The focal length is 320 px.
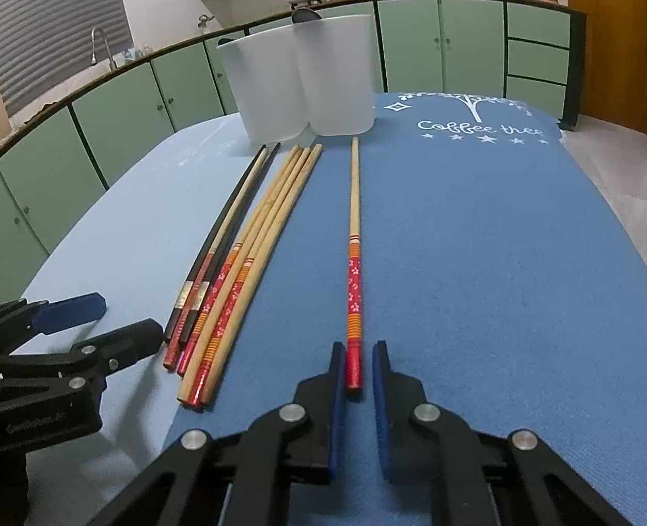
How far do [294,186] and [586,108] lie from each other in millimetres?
2554

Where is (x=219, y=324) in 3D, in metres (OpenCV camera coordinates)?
(-0.052, 0.030, 0.148)

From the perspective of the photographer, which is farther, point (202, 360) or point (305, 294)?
point (305, 294)

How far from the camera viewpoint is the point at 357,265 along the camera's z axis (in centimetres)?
15.8

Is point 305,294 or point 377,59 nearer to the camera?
point 305,294

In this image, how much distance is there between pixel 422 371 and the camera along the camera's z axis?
0.115 m

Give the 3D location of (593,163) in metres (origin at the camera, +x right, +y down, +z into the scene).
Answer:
(1.286, -0.514, 1.066)

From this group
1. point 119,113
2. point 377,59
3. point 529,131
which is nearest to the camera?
point 529,131

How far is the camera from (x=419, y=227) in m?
0.176

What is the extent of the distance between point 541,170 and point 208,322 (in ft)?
0.838

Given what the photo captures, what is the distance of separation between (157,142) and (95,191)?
0.425 meters

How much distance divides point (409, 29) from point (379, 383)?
1947 millimetres

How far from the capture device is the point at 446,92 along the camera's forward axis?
1.583m

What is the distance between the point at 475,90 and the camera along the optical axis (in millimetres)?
1490

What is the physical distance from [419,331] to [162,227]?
221 mm

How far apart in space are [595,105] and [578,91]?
66.1cm

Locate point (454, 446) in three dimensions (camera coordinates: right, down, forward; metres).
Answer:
(0.028, 0.040, 0.057)

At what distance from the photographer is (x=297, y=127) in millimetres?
318

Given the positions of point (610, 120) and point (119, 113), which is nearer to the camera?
point (119, 113)

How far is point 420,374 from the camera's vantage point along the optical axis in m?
0.114

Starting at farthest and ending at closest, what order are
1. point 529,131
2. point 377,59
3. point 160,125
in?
1. point 377,59
2. point 160,125
3. point 529,131

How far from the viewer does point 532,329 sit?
4.47 inches

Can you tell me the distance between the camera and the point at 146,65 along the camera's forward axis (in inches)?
47.03
